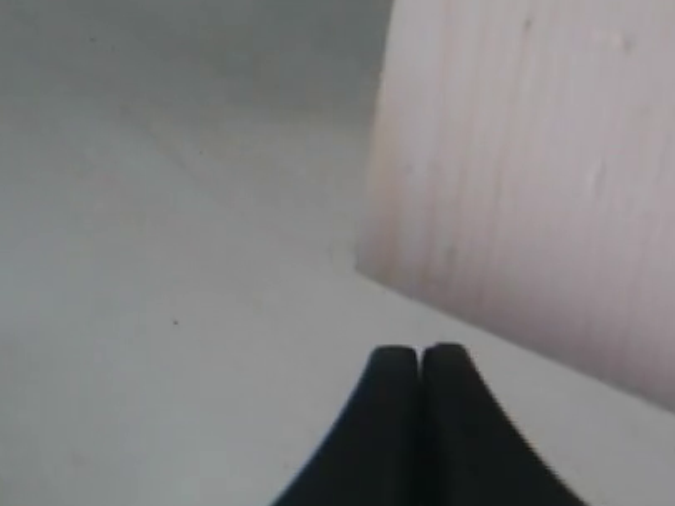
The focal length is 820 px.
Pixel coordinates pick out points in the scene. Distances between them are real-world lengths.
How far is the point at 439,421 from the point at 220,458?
16.9 cm

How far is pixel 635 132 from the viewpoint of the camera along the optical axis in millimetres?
83

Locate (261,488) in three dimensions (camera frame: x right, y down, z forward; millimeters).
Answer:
(-21, 66, 242)

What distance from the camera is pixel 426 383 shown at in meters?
0.10

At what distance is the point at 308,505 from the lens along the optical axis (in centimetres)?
7.9

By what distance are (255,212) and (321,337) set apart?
0.130ft

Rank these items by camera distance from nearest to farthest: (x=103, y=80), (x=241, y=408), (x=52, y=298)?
(x=241, y=408), (x=103, y=80), (x=52, y=298)

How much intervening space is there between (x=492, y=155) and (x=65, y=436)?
0.805 feet

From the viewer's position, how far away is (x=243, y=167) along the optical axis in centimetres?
23.1

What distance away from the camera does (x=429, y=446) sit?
0.10m

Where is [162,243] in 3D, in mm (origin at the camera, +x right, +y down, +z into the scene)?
(-53, -3, 257)

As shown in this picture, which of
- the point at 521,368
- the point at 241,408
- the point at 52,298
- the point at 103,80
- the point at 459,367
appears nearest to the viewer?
the point at 459,367

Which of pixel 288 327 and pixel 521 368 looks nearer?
pixel 521 368

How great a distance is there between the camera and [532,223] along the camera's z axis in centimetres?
9.3

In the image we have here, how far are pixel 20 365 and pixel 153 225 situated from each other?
9.2cm

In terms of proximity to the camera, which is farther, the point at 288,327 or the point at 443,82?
the point at 288,327

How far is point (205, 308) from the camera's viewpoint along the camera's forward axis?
0.25 m

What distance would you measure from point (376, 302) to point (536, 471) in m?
0.12

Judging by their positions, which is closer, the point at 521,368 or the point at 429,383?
the point at 429,383

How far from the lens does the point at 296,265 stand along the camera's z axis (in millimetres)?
223

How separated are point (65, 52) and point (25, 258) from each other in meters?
0.08

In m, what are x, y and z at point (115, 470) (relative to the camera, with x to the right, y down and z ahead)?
(-0.072, 0.070, 0.285)

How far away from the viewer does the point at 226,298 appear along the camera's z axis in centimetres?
24.2
